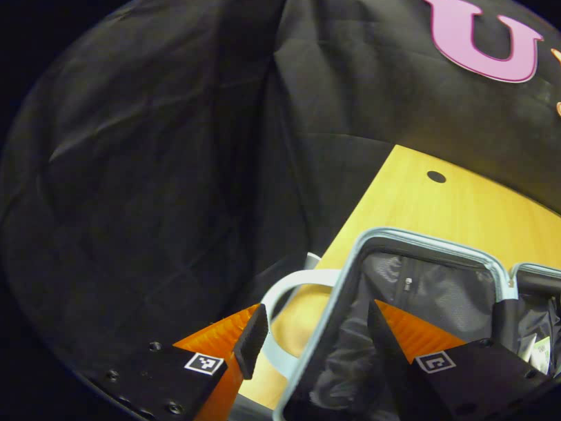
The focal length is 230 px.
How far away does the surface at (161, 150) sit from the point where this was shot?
16.7 inches from the camera.
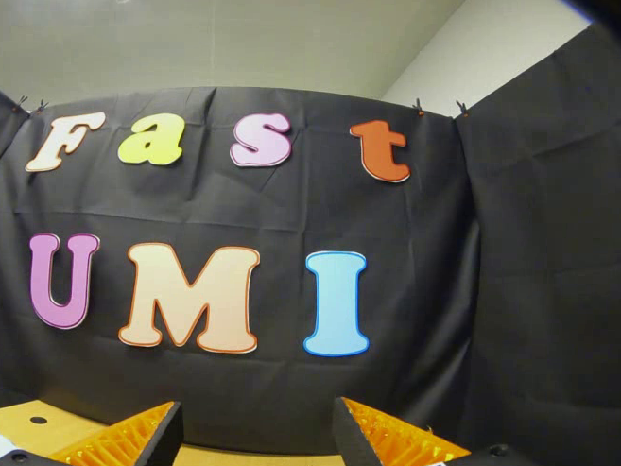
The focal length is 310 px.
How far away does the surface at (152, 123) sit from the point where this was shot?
36.3 inches from the camera.
